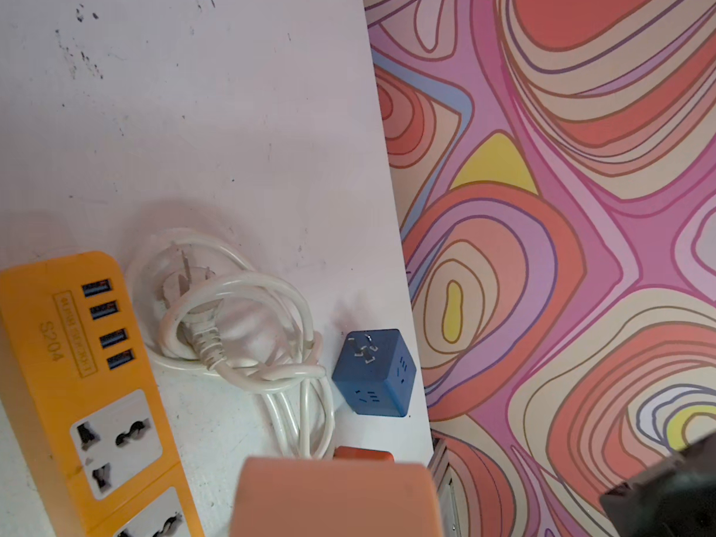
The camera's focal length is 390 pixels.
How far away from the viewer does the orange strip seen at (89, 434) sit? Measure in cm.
16.7 cm
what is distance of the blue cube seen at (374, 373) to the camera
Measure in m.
0.377 m
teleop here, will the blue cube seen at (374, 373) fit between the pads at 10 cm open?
yep
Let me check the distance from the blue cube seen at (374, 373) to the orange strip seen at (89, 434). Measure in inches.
10.0 in
